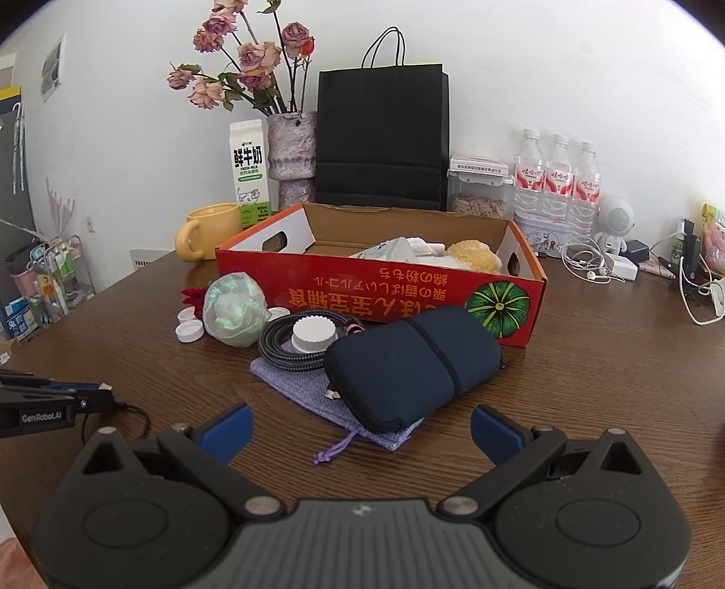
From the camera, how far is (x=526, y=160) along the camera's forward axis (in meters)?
0.541

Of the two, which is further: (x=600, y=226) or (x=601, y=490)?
(x=600, y=226)

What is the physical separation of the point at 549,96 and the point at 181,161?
101.8 centimetres

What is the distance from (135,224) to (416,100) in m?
1.146

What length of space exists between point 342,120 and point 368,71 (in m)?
0.115

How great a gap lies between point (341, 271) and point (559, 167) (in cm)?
51.6

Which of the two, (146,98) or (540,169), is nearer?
(540,169)

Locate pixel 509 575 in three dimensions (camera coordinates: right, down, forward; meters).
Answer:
(0.022, 0.037, 0.037)

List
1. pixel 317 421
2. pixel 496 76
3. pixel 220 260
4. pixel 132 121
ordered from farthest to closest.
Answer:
1. pixel 132 121
2. pixel 496 76
3. pixel 220 260
4. pixel 317 421

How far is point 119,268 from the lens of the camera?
1.239m

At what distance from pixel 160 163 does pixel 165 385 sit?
100.8cm

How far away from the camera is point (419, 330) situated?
0.238 m

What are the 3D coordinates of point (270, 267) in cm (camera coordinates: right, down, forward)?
(-9.1, -5.8, 31.9)

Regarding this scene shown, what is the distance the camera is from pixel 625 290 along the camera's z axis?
42.0 cm

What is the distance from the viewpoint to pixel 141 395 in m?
0.239

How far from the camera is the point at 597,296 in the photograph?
40.0 centimetres

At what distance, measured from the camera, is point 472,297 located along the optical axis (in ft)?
0.922

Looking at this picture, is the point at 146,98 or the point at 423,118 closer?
the point at 423,118

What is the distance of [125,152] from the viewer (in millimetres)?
909

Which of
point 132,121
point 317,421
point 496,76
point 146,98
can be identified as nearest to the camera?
point 317,421

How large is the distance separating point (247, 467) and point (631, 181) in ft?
2.623

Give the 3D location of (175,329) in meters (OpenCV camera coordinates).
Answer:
(-0.206, 0.002, 0.328)

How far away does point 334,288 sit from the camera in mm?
312
